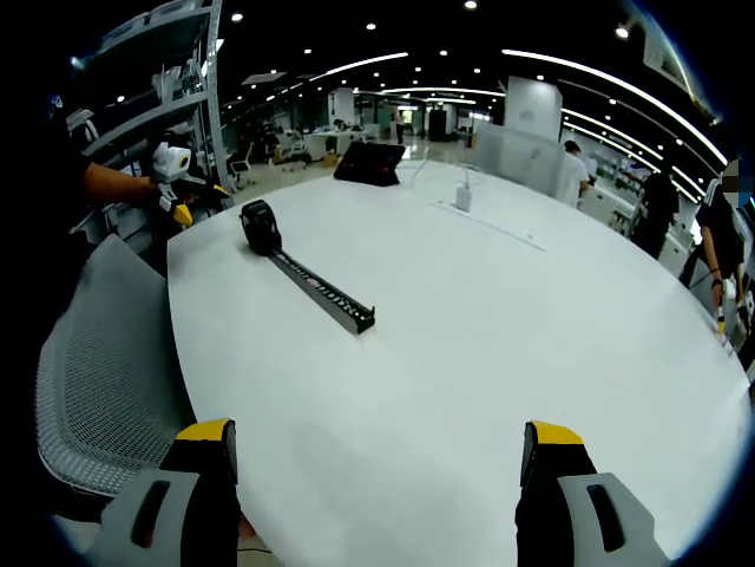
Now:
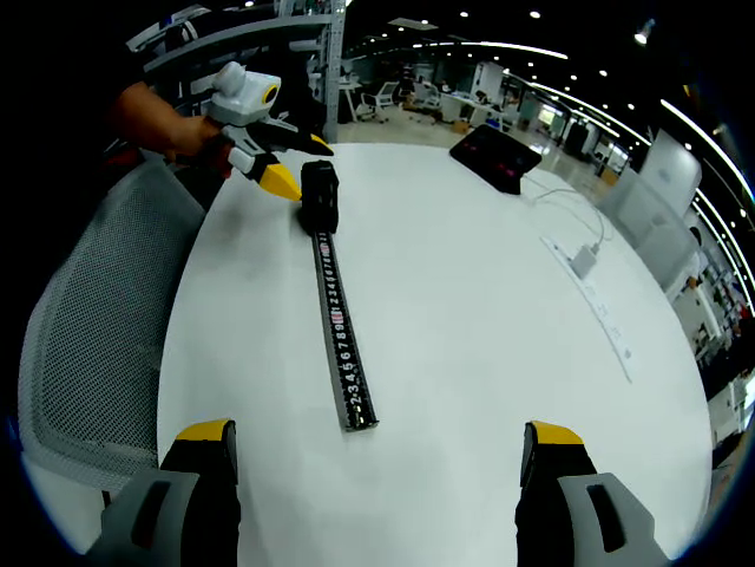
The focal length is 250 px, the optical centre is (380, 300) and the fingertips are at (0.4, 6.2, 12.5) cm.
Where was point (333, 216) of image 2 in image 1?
[277, 237]
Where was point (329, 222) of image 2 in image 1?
[275, 242]
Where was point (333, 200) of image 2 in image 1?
[273, 225]
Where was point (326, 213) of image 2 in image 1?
[271, 237]
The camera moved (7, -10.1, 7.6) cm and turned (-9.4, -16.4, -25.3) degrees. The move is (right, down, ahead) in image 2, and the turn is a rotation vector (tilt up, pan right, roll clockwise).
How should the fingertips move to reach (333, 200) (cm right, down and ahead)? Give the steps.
Match in image 1: (273, 225)
Lens distortion: too large to triangulate
Depth ≈ 29.5 cm
Right of the camera ≈ -6.0 cm
Down from the camera ≈ -12.6 cm
Offset = (right, down, depth) - fingertips = (-6.0, -12.6, 29.5) - (0.4, 6.2, 12.5) = (-6.4, -18.8, 17.0) cm
Would the fingertips close on that exact spot? no
